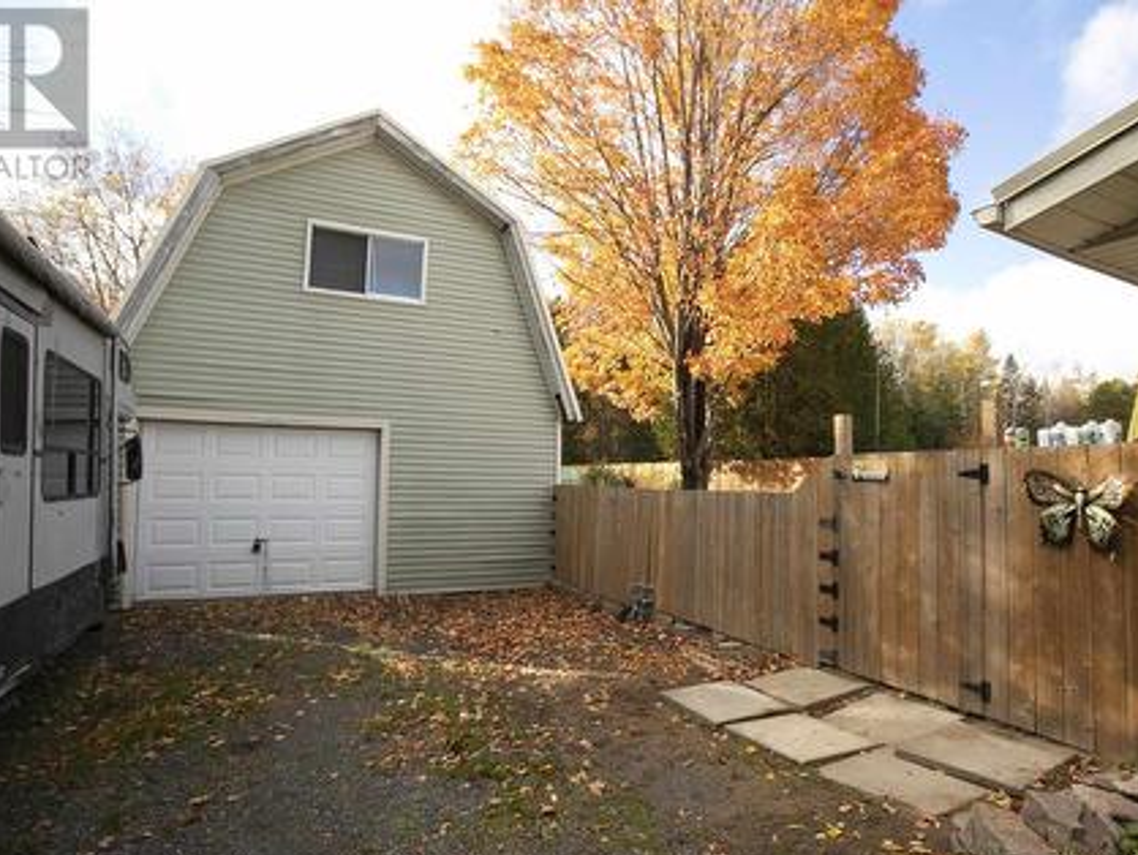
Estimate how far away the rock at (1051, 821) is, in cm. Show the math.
Edges: (1020, 812), (1081, 812)
Physical span ~ 27.6 cm
Span in the image = 1081 - 1020 = 61 px
Focal length ~ 750 px
Distance from the camera = focal length * physical span / span in the image = 750 * 27.6 / 61 = 339.3 cm
